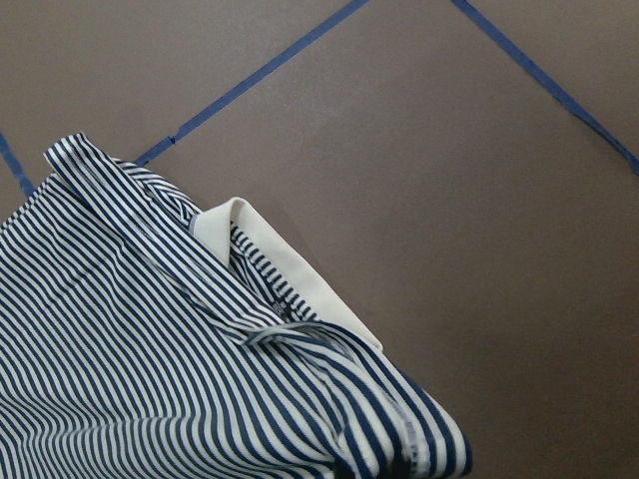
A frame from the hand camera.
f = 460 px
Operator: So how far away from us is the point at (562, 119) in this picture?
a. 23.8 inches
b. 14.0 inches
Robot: b
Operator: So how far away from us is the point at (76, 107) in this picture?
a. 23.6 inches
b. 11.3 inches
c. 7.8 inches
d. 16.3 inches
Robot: d
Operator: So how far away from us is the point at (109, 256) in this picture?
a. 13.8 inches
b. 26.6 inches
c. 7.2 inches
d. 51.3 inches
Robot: a
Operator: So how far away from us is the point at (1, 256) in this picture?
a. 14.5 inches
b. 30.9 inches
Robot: a
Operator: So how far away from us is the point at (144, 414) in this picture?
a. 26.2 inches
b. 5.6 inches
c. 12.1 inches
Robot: c
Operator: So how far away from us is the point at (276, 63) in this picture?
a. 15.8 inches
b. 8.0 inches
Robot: a
